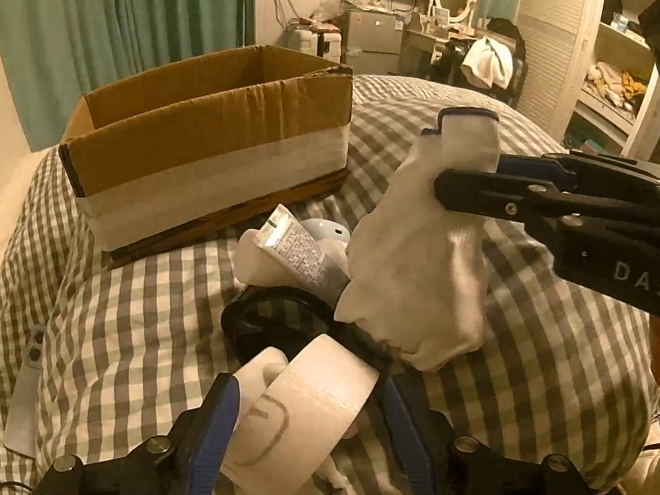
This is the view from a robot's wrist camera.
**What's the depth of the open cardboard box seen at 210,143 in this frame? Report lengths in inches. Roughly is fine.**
Its depth is about 8 in.

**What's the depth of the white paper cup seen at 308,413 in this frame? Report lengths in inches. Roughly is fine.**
Its depth is about 4 in.

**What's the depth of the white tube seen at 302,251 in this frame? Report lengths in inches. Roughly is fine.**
Its depth is about 7 in.

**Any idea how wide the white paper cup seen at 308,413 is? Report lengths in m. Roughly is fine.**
0.03 m or so.

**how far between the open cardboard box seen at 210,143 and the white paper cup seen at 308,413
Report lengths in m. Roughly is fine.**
~0.18 m

